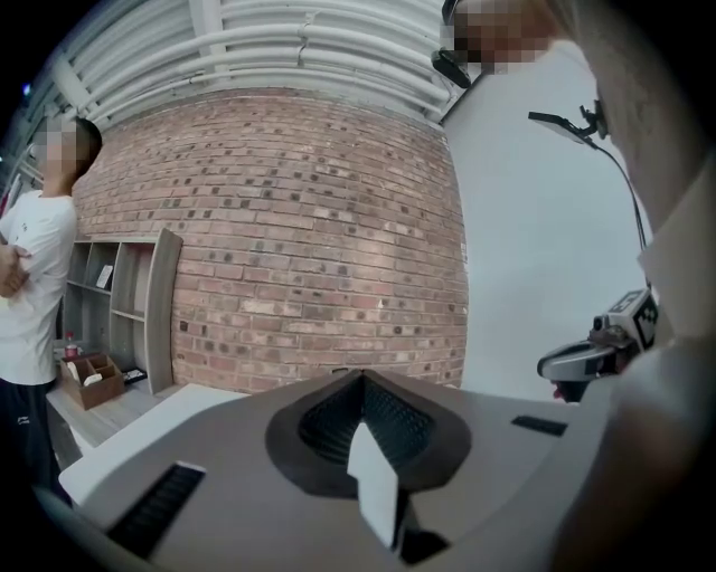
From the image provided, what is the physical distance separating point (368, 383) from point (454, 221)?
1.056m

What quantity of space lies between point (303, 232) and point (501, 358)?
103.2 cm

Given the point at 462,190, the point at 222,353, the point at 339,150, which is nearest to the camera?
the point at 222,353

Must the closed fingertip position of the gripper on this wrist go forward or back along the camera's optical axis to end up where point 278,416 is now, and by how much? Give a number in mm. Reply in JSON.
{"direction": "back", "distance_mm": 55}

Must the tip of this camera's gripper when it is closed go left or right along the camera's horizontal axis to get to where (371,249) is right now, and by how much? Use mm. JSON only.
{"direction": "right", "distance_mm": 50}

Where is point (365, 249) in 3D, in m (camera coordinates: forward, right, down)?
(0.707, 0.029, -0.163)

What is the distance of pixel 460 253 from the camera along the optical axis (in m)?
0.860

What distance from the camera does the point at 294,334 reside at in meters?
0.602

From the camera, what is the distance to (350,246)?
69.1cm

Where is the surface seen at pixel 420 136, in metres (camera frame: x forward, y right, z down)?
(0.908, 0.429, -1.058)

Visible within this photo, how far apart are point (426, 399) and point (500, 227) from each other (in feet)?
3.184

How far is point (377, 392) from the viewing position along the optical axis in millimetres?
93

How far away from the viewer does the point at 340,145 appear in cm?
73.1

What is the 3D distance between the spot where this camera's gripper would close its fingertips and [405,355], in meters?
0.685

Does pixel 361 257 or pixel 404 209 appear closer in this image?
pixel 361 257

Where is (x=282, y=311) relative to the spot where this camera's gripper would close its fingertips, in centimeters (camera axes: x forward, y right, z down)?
(48.9, -29.3, 3.5)

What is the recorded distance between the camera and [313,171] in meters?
0.679

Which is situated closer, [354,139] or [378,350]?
[378,350]

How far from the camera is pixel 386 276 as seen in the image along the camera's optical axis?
0.722m

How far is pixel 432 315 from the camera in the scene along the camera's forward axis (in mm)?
769

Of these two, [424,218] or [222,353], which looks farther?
[424,218]

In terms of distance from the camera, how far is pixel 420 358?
0.732 m

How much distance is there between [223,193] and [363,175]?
65.4 cm

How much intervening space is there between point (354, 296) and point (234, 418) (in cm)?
62.9

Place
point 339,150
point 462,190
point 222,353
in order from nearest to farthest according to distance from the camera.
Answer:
point 222,353 → point 339,150 → point 462,190

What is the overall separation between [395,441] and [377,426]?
0.019 m

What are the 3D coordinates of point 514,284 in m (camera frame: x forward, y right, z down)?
(0.599, 0.695, -0.015)
